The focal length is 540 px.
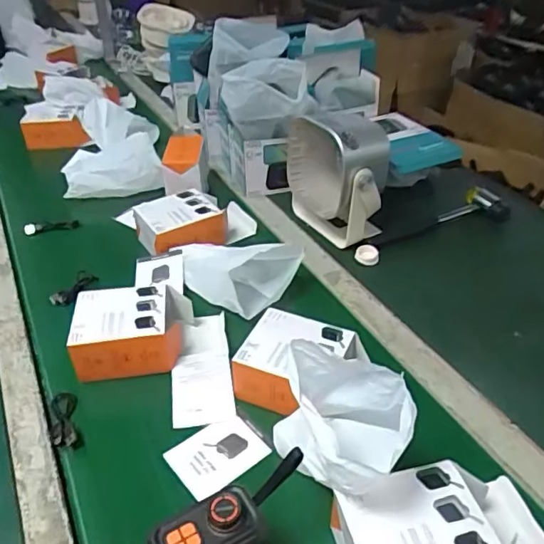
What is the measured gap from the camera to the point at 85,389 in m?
0.65

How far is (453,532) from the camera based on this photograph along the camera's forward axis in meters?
0.43

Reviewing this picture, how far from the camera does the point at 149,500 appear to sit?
0.54 metres

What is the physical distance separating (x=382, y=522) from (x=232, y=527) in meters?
0.13

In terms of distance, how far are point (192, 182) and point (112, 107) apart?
43.4 cm

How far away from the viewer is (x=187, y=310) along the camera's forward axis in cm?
71.6

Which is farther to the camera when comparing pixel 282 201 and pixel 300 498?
pixel 282 201

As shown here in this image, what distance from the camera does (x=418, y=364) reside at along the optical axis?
2.204ft

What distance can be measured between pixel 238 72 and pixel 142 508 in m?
0.68

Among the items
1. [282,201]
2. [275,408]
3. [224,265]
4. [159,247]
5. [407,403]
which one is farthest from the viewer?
[282,201]

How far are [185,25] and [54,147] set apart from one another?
462 millimetres

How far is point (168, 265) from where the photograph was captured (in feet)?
2.64

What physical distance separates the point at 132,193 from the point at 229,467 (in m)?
0.61

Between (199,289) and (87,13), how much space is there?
1.78m

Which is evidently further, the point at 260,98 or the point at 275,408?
the point at 260,98

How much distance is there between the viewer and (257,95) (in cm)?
88.0

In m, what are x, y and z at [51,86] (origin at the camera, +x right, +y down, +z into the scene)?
(-0.530, -0.446, 1.295)

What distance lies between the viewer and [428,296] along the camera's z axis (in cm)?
80.6

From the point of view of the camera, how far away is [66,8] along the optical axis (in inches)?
90.10

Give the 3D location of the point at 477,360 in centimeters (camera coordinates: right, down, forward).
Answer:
(25.4, 11.0, 66.5)

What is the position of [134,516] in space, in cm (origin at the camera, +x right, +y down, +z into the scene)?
(-13.5, 24.0, 52.9)

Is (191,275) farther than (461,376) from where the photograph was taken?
Yes

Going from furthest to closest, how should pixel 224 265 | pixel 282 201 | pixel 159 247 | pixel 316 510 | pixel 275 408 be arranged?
pixel 282 201, pixel 159 247, pixel 224 265, pixel 275 408, pixel 316 510
